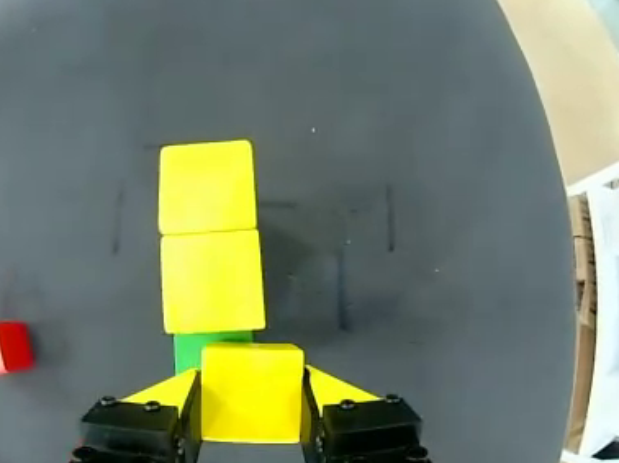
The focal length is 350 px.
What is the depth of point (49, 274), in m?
0.18
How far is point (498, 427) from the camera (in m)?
0.17
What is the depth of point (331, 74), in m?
0.21
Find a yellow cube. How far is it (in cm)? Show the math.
Pixel: (207, 184)
Edge pixels: (160, 190), (255, 184)
Size in pixels = √((255 - 160)² + (190 - 184)²) = 95 px
Actual size ≈ 3.0 cm
Depth = focal length × actual size / size in pixels = 350 × 3.0 / 95 = 11.1 cm
